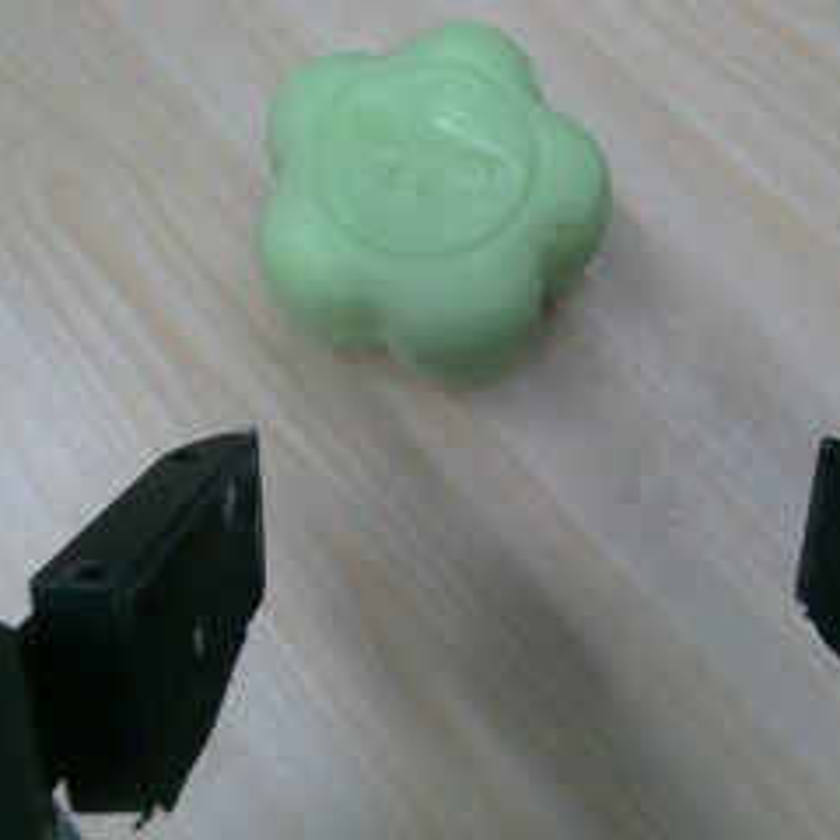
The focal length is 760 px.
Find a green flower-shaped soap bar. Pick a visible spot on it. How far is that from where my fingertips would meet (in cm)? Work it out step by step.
Where the fingertips would meet: pixel (517, 463), depth ≈ 11.2 cm
Green flower-shaped soap bar: pixel (435, 215), depth ≈ 12.7 cm
Ahead = object depth - fingertip depth = 12.7 - 11.2 = 1.5 cm
Right of the fingertips ≈ -1.2 cm
Down from the fingertips ≈ -4.1 cm
Straight-line distance = sqrt(ahead^2 + right^2 + down^2) = sqrt(1.5^2 + (-1.2)^2 + (-4.1)^2) = 4.5 cm
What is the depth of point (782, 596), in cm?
15.0
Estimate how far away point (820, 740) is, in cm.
14.4
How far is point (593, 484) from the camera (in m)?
0.155
